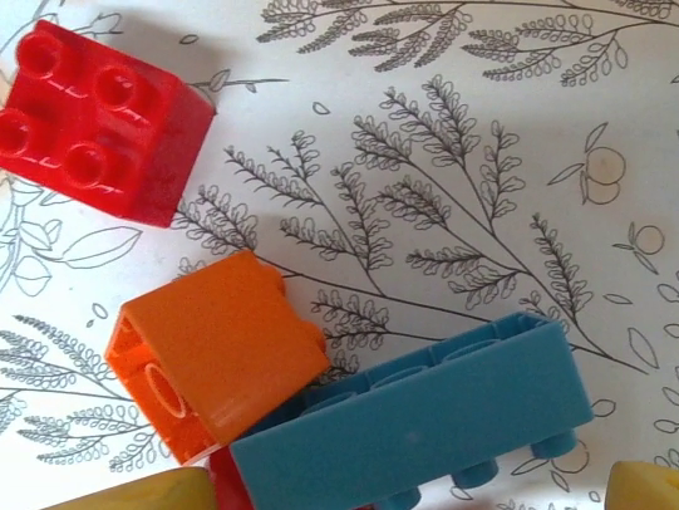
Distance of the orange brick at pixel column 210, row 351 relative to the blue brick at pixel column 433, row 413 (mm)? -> 44 millimetres
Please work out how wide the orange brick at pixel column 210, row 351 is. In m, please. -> 0.041 metres
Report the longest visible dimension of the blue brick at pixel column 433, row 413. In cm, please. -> 6.2 centimetres
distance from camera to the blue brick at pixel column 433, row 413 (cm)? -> 8.6 centimetres
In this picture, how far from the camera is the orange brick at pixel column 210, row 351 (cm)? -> 9.3 centimetres
